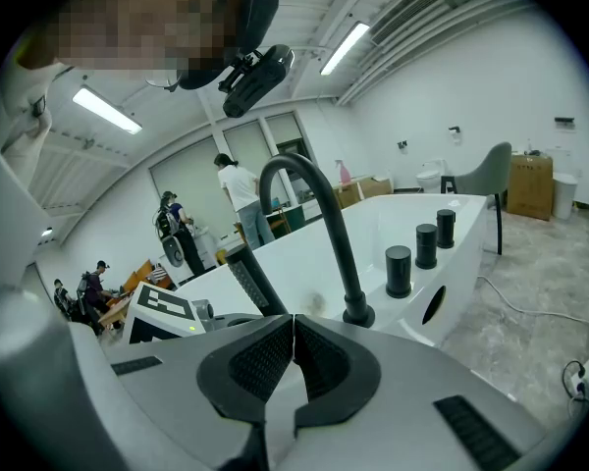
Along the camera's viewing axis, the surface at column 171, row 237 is 172.2 cm out.
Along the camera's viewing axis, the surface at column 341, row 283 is 90.7 cm out.
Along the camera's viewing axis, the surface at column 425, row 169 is 192.0 cm out.
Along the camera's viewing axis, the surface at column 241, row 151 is 272.3 cm out.
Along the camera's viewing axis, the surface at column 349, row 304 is 20.3 cm out.
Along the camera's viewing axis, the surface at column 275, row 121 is 277.5 cm out.
